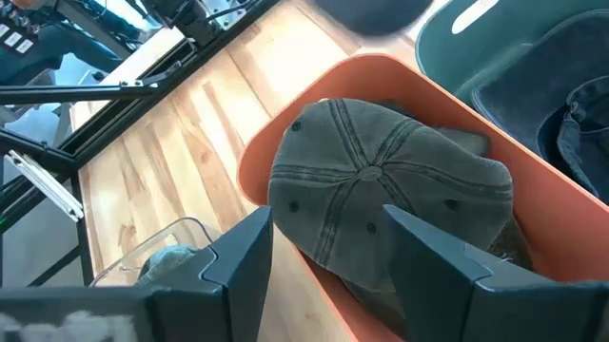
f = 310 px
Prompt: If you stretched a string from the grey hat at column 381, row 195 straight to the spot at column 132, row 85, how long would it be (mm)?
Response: Roughly 511 mm.

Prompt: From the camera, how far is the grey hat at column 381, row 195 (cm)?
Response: The grey hat at column 381, row 195 sits about 22.6 cm away.

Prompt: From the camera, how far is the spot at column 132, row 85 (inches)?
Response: Depth: 21.4 in.

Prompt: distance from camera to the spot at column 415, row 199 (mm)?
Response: About 214 mm from the camera.

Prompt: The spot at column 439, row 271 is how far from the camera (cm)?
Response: 7.2 cm, roughly.

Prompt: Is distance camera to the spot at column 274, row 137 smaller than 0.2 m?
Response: No.

